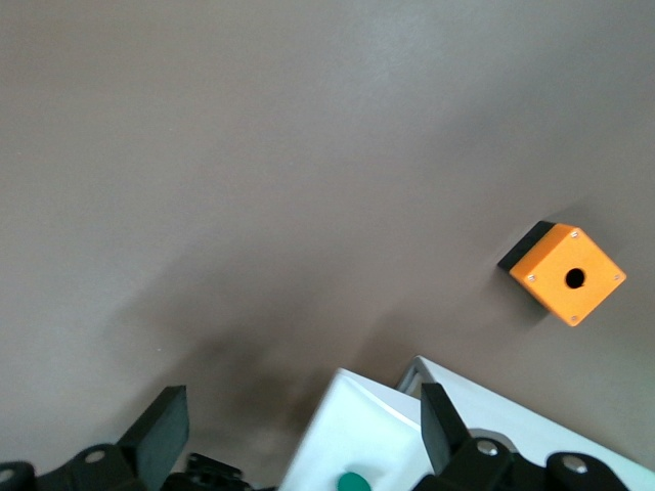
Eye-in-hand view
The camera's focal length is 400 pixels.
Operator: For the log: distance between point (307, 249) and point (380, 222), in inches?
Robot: My estimate is 3.4 in.
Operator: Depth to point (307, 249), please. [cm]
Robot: Point (307, 249) sits about 44.1 cm away.
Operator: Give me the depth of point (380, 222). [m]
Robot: Approximately 0.438 m.
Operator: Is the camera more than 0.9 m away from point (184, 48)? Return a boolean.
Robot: False
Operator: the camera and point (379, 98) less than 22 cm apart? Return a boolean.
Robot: False
